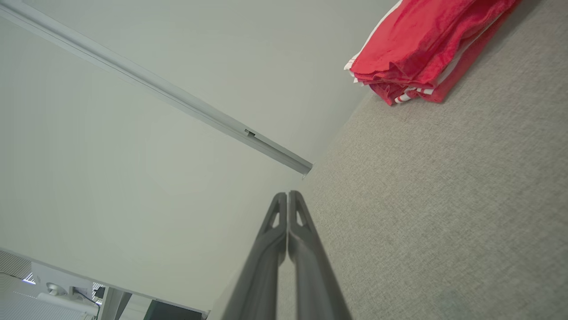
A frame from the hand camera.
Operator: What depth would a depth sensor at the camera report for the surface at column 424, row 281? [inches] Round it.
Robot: 6 inches
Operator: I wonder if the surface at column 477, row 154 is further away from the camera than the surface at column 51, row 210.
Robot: No
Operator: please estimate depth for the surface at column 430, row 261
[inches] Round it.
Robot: 6 inches
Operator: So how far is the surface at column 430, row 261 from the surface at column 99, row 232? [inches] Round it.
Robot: 45 inches
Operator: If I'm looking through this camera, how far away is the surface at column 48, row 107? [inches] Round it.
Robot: 26 inches
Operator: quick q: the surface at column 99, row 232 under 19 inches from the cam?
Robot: No
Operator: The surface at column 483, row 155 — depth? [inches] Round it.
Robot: 6 inches
